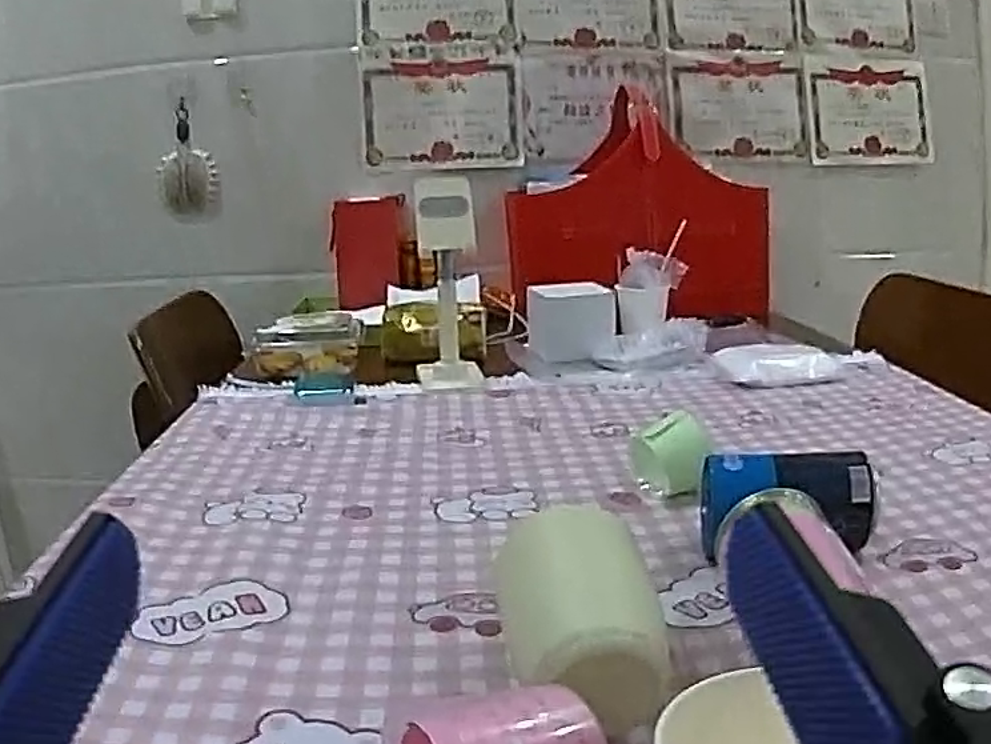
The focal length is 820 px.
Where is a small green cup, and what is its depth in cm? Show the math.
Pixel: (670, 454)
Endpoints: (671, 411), (671, 495)
Apparent size = 495 - 411 = 84 px
Physical size ≈ 6.3 cm
Distance from the camera = focal length · physical size / apparent size = 820 · 6.3 / 84 = 61.5 cm
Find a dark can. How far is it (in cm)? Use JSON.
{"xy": [833, 478], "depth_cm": 45.5}
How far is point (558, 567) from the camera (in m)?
0.359
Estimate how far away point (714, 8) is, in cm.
137.0
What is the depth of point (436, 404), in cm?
86.8
